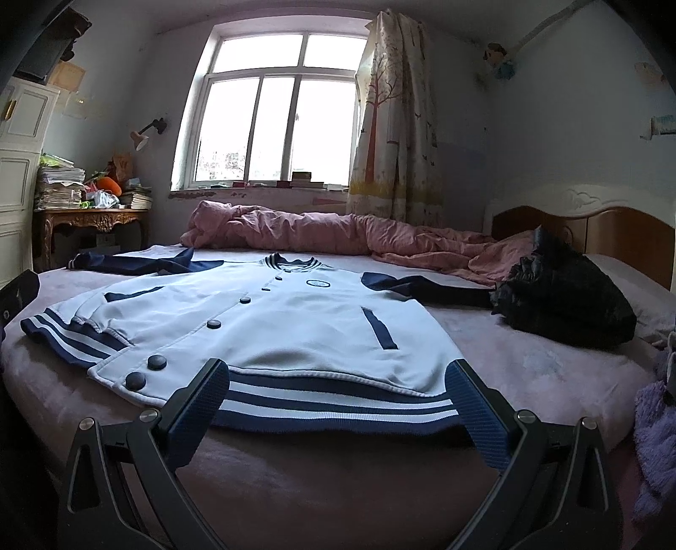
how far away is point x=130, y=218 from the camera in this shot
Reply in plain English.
The estimated depth of point x=130, y=218 from the camera is 4.0 feet.
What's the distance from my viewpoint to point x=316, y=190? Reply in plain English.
In camera coordinates, point x=316, y=190 has a depth of 5.0 feet.
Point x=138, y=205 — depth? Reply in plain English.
Relative to the camera, point x=138, y=205 sits at a depth of 4.2 feet.
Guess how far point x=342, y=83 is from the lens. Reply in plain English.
Looking through the camera, point x=342, y=83 is about 5.0 feet away.
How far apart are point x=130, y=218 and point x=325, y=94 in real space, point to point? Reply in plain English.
distance from point x=130, y=218 to point x=325, y=94 is roughly 5.2 feet
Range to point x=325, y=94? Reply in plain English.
Measured from the camera, point x=325, y=94 is 5.1 feet away.
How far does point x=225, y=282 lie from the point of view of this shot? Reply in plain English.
The camera sees point x=225, y=282 at a depth of 1.8 feet.
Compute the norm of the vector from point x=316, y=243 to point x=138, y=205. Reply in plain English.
The 3D distance between point x=316, y=243 and point x=138, y=205 comes to 4.0 feet.
